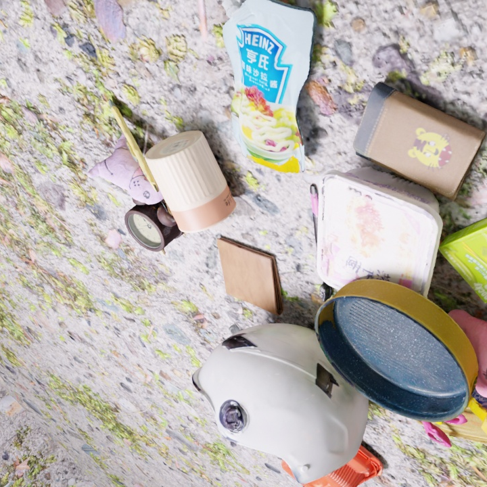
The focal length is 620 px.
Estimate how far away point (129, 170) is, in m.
0.835
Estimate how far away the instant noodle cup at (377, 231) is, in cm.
68.7
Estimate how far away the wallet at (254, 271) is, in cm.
92.1
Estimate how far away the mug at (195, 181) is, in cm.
80.5
